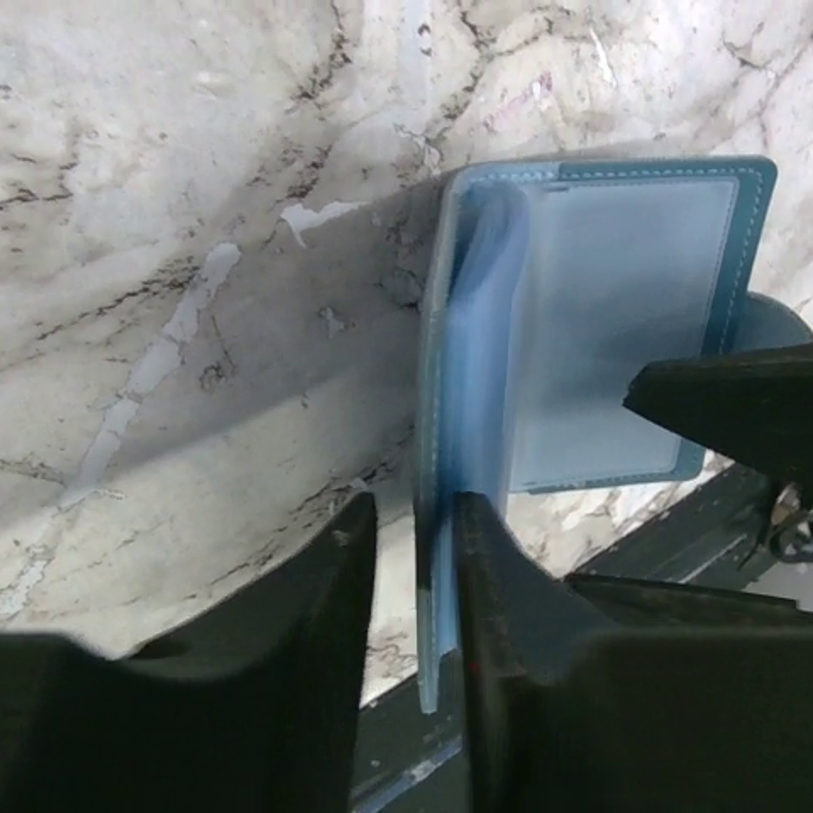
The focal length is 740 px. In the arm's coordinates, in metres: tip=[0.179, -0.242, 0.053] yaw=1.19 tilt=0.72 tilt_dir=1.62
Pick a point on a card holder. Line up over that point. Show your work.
Card holder: pixel (607, 322)
Spot straight below the gripper: (414, 506)
Offset right in the picture ≈ 0.081 m
Offset up in the picture ≈ 0.008 m
Picture right, in the arm's axes = (cos(yaw), sin(yaw)) = (cos(1.19), sin(1.19)) = (0.372, 0.928)
Picture up, in the arm's axes = (-sin(yaw), cos(yaw)) = (-0.928, 0.372)
Move = offset right × picture right + offset up × picture up = 0.081 × (0.372, 0.928) + 0.008 × (-0.928, 0.372) = (0.023, 0.078) m
Goal = tip + move = (0.179, -0.242) + (0.023, 0.078) = (0.202, -0.164) m
Length of the move = √(0.023² + 0.078²) = 0.081 m
Lined up to begin with (within 0.02 m)? 0.081 ≥ 0.02, so no
